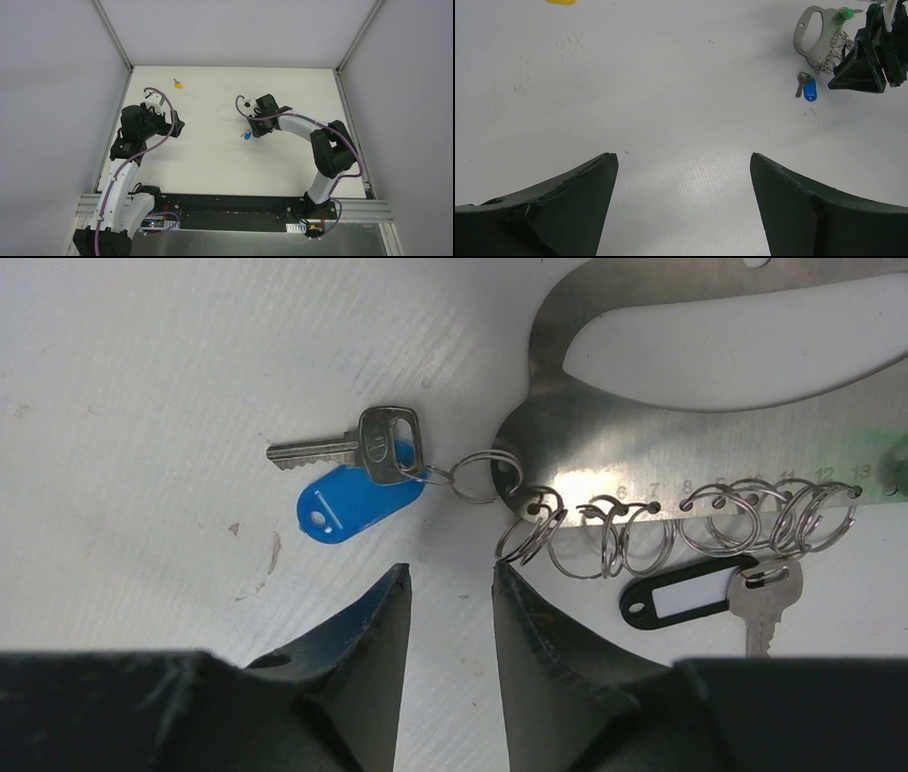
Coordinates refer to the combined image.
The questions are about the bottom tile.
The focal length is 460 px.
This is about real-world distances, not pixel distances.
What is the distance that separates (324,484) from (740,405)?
0.132 m

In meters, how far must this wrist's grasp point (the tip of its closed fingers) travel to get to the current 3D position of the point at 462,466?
0.035

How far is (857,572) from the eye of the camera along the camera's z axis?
5.77 inches

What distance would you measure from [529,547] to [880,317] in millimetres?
117

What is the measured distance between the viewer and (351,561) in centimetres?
16.6

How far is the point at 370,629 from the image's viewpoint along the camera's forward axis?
8.9 centimetres

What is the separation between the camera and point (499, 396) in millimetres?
141

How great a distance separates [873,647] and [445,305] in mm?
183

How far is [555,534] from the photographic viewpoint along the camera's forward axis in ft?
0.511

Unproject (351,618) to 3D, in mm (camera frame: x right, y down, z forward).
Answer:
(-21, 21, 96)

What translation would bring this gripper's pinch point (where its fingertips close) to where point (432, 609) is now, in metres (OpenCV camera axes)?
(-0.007, 0.015, 0.021)

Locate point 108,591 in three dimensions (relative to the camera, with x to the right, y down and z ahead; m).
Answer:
(-0.135, 0.028, 0.179)

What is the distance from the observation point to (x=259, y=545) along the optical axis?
0.167m

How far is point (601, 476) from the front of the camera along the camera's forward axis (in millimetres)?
148

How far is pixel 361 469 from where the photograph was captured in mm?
152

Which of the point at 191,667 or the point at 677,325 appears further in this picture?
the point at 677,325

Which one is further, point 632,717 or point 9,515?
point 9,515

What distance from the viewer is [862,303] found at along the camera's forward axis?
0.125 metres

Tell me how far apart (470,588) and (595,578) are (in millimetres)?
43

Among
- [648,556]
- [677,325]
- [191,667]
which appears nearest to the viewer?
[191,667]

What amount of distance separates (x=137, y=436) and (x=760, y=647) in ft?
0.740

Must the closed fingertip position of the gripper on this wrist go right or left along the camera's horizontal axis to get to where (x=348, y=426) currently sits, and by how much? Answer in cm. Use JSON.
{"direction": "left", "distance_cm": 3.3}

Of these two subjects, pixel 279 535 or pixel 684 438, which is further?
pixel 279 535

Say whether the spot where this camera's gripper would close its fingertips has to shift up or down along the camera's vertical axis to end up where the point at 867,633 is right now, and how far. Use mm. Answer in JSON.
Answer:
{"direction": "down", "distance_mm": 21}

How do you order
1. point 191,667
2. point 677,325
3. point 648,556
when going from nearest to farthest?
point 191,667 → point 677,325 → point 648,556

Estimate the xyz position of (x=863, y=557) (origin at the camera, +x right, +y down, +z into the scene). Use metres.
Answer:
(0.130, 0.012, 0.145)
